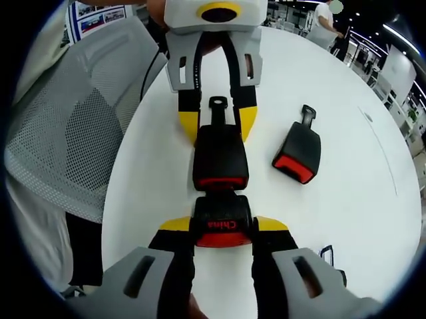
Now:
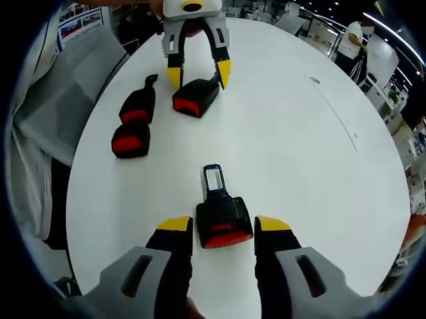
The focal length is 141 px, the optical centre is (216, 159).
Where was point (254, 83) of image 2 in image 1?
[330, 123]
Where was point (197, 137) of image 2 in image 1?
[302, 206]
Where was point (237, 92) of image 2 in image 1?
[322, 137]
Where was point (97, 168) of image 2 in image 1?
hidden
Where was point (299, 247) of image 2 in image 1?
on the gripper
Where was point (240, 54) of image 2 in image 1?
[303, 78]
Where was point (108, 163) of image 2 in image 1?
hidden
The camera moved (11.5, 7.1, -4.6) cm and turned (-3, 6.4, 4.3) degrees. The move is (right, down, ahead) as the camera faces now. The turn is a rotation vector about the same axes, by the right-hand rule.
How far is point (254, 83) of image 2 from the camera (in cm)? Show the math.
In image 1: (330, 123)
Lens distortion: too large to triangulate
Depth by eye ≈ 27.8 cm
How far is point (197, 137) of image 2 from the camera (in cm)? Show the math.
In image 1: (302, 206)
Lens distortion: too large to triangulate
Depth by eye ≈ 19.5 cm
